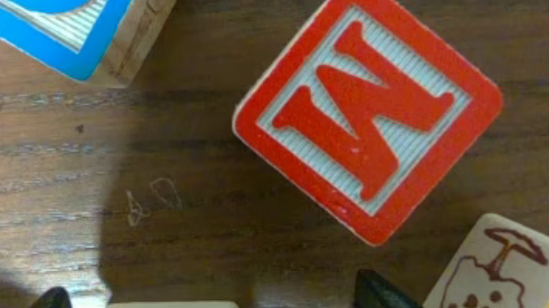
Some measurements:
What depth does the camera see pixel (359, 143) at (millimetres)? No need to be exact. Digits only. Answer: 78
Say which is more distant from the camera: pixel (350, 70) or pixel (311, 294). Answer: pixel (311, 294)
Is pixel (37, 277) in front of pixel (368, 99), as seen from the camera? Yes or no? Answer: No
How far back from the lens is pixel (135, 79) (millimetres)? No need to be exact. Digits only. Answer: 105
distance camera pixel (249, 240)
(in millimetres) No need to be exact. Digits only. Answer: 110
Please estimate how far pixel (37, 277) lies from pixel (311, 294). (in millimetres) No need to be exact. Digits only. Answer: 61
